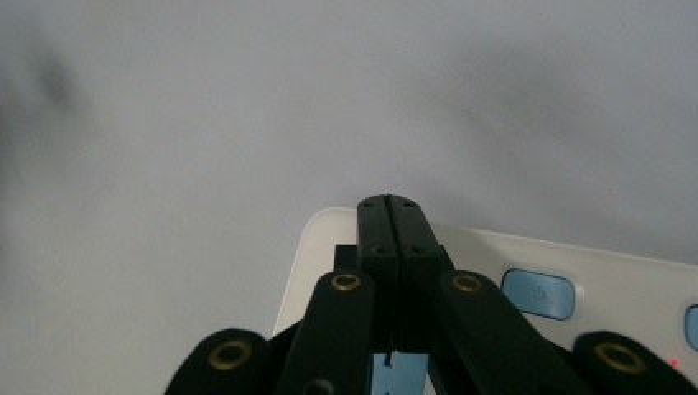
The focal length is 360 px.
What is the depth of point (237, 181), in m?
0.175
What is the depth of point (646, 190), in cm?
12.3
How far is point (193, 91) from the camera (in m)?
0.207
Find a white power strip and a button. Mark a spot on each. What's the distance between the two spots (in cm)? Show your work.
White power strip: at (636, 292), depth ≈ 9.1 cm
Button: at (539, 292), depth ≈ 9.7 cm
Offset across the image ≈ 2.2 cm
Depth offset = 9.7 - 9.1 = 0.6 cm
Straight-line distance = √(offset across the image² + depth offset²) = √(2.2² + 0.6²) = 2.3 cm
